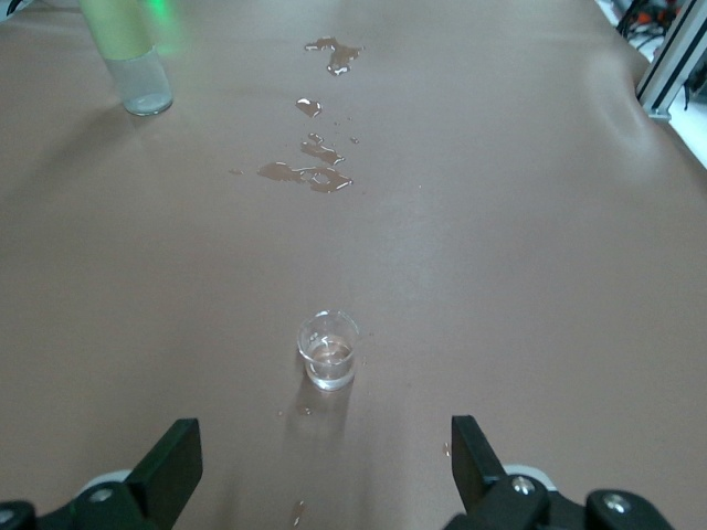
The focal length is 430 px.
Which way would you flick the bottle seen at (116, 24), right or left from the camera's view, to widen its gap to the cup?
Left
The gripper is over the bottle seen at (116, 24) and must go to the cup. Which way across the image should it move, left or right?
Right
